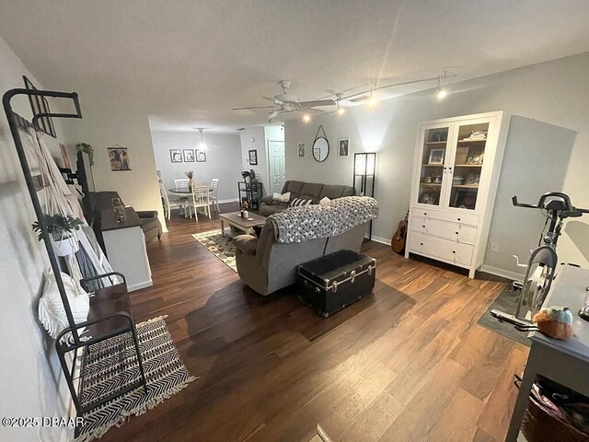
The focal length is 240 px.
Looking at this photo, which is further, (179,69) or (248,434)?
(179,69)

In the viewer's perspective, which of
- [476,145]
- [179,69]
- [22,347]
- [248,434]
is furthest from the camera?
[476,145]

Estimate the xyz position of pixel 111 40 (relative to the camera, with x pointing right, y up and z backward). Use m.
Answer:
(-1.37, 1.35, -1.78)

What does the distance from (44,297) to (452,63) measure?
144 inches

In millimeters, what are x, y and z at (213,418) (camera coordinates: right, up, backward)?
(-494, -1198, -1438)

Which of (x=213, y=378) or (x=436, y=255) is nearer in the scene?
(x=213, y=378)

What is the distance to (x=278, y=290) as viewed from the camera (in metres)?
2.76

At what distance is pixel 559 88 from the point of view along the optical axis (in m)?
2.38

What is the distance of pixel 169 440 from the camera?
1324 mm

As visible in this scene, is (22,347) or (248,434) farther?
(248,434)

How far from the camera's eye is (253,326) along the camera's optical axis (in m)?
2.21

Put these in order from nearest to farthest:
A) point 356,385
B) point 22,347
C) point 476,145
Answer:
point 22,347 → point 356,385 → point 476,145

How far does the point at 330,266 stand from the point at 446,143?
2183mm

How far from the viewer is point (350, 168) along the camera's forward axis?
462 cm

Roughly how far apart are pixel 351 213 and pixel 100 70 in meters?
2.94

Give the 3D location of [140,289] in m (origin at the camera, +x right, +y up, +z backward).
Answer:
(-1.89, -0.84, -2.90)

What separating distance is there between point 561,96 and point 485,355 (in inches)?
104

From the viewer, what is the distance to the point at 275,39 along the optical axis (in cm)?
180

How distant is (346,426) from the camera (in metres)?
1.38

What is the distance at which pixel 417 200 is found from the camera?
3408mm

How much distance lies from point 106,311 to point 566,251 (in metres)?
4.28

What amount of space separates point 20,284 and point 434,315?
118 inches

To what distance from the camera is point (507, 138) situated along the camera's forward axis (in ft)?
9.05
